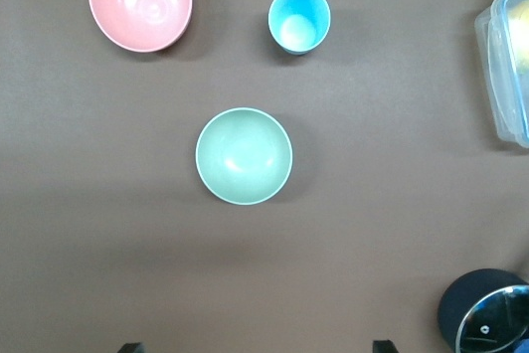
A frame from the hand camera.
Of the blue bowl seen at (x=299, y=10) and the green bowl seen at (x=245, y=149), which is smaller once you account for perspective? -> The blue bowl.
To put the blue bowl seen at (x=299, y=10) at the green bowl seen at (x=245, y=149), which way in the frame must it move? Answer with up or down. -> Down.
